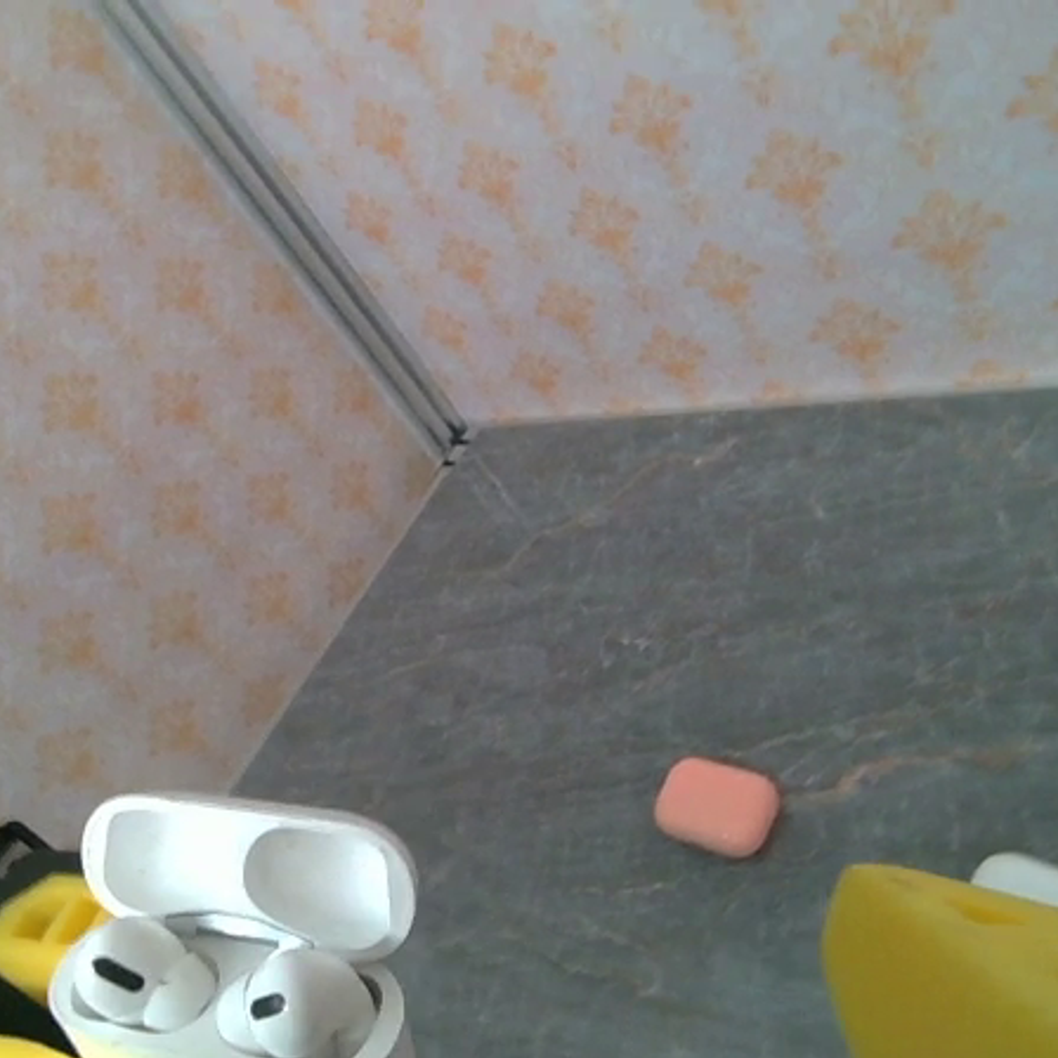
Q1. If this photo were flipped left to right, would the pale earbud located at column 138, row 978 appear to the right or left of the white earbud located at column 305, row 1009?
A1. right

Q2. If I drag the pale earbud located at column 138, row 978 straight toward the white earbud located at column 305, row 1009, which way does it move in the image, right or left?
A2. right

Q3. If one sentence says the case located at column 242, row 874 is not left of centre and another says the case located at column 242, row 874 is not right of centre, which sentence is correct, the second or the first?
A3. the second

